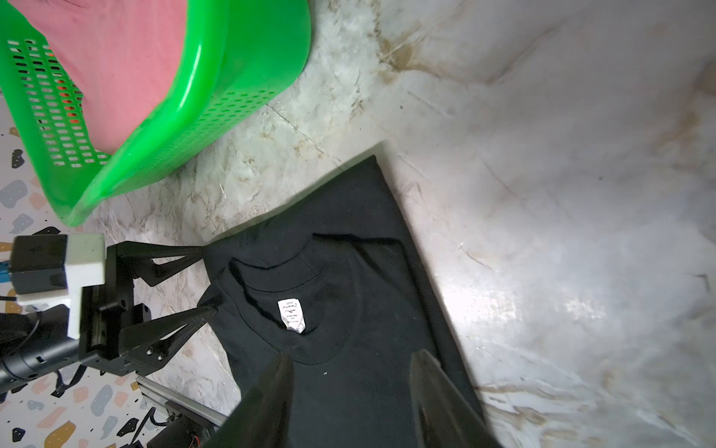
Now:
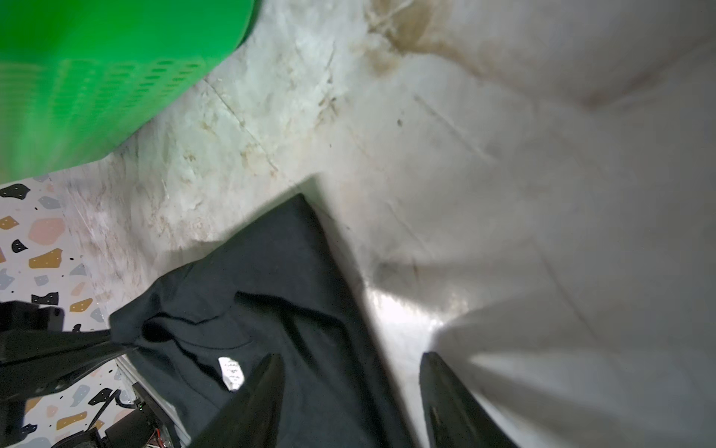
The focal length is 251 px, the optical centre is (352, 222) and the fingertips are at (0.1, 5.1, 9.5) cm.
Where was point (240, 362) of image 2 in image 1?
[301, 299]
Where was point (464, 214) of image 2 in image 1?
[442, 149]
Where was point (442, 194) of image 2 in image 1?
[429, 141]
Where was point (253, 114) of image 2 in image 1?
[305, 119]
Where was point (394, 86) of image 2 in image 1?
[396, 88]
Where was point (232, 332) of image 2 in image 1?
[301, 270]
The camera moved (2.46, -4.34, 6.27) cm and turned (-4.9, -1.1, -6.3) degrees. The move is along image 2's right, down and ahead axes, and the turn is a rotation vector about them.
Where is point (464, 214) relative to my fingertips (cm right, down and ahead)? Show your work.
Match in image 1: (442, 149)
Lens distortion: small, but non-square pixels can throw off triangulation
Depth ≈ 7.8 cm
Right of the camera = (x − centre x) × depth / focal length = (464 − 352) × 7.8 / 251 = 3.5 cm
Down from the camera = (y − centre y) × depth / focal length = (214 − 222) × 7.8 / 251 = -0.2 cm
Offset = (right, down, depth) − fingertips = (3.5, -0.2, 7.8) − (0.1, 5.1, 9.5) = (3.4, -5.3, -1.7) cm
Between the fingers? no
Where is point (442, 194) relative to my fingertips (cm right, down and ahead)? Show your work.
Match in image 1: (429, 141)
Lens distortion: small, but non-square pixels can throw off triangulation
Depth ≈ 8.1 cm
Right of the camera = (x − centre x) × depth / focal length = (442 − 352) × 8.1 / 251 = 2.9 cm
Down from the camera = (y − centre y) × depth / focal length = (194 − 222) × 8.1 / 251 = -0.9 cm
Offset = (right, down, depth) − fingertips = (2.9, -0.9, 8.1) − (0.1, 5.1, 9.5) = (2.8, -6.0, -1.4) cm
Between the fingers? no
